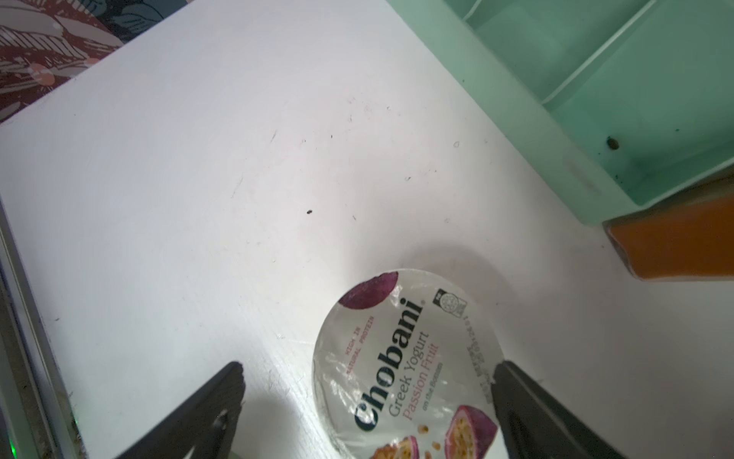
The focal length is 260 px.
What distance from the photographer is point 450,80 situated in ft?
0.716

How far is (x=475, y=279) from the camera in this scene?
0.610 ft

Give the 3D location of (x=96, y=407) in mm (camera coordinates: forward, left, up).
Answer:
(186, 196, -121)

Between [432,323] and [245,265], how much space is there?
0.476ft

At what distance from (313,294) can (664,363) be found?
240mm

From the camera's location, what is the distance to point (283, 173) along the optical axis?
0.694ft

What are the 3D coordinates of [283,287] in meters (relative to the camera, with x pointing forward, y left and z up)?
(0.194, 0.063, -0.042)

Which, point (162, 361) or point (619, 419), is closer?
point (619, 419)

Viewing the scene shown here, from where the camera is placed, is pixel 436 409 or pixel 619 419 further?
pixel 619 419

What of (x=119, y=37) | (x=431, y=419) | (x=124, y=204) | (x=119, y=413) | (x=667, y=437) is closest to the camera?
(x=431, y=419)

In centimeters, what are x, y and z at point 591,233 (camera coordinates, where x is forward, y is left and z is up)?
(18.8, -16.4, -0.4)

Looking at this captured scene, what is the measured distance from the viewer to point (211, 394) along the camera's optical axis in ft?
0.257

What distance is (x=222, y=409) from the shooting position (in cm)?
8.4

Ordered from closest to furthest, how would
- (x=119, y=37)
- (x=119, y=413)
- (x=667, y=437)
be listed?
(x=667, y=437) < (x=119, y=413) < (x=119, y=37)

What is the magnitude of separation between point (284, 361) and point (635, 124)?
302 mm

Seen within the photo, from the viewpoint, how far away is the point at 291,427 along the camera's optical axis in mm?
176

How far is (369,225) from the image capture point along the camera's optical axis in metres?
0.199

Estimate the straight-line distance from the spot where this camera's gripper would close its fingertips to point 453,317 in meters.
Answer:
0.057

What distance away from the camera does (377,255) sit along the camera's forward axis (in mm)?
194

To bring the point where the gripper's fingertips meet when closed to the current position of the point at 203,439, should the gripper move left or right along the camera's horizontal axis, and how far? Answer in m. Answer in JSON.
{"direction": "left", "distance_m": 0.052}

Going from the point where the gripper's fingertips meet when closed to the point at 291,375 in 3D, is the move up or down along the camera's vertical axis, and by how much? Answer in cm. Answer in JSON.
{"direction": "down", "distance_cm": 4.7}

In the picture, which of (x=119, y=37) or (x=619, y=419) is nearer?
(x=619, y=419)

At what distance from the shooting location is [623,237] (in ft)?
0.573

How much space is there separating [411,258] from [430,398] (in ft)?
0.282

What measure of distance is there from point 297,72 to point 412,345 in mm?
227

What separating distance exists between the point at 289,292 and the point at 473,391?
132 millimetres

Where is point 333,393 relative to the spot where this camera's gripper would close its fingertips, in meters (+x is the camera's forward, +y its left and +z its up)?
(0.033, 0.017, -0.026)
